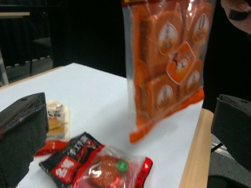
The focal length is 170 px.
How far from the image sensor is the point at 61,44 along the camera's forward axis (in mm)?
1462

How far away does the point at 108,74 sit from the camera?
2.033 ft

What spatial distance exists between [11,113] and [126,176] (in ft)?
0.72

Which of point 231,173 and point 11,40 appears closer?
point 231,173

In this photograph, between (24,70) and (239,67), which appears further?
(24,70)

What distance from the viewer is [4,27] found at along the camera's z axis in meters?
1.89

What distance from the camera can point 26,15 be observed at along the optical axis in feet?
4.01

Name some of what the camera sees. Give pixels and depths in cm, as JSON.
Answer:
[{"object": "orange bag", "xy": [166, 67], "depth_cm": 23.0}, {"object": "packet", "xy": [100, 166], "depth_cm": 25.3}]

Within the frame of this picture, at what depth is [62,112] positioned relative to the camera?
377mm

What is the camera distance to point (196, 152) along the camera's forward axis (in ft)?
1.18

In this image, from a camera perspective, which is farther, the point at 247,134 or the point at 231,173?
the point at 231,173

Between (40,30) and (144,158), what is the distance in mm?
2532

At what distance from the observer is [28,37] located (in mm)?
2172

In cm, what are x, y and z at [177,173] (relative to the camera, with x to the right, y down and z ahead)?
(8.6, 13.2, 28.7)

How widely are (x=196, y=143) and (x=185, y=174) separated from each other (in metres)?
0.10

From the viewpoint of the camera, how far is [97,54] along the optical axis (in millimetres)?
1428

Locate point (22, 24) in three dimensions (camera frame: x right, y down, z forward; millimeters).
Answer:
(-1298, -875, 2047)

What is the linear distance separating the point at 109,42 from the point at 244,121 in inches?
52.34
